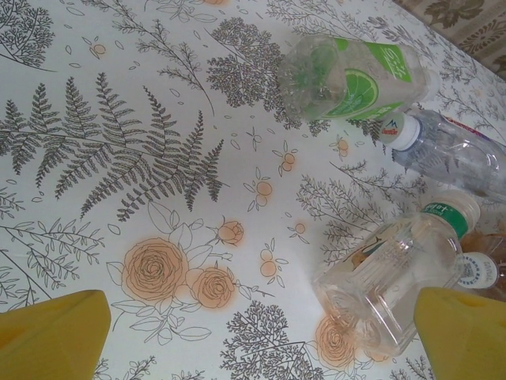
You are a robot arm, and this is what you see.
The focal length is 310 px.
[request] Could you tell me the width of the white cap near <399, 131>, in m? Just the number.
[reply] 0.033
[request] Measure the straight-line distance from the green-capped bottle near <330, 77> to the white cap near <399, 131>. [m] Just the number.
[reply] 0.089
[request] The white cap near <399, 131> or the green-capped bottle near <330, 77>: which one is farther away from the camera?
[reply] white cap
